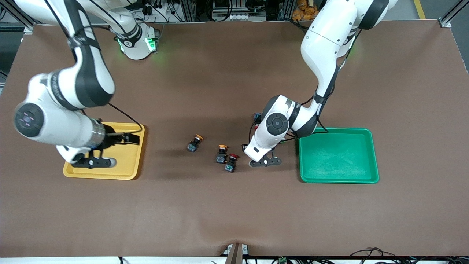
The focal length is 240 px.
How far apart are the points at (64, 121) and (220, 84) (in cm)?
79.0
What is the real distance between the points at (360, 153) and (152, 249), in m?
0.98
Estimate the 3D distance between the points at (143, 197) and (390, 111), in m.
1.21
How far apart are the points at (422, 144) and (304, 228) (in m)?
0.68
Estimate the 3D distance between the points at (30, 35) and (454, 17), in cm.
235.9
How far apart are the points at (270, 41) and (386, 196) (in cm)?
93.1
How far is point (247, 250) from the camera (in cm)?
95.1
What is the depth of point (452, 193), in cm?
101.1
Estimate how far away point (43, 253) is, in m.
0.96
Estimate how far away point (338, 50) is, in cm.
68.7
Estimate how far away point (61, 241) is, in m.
0.98
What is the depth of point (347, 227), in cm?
97.7
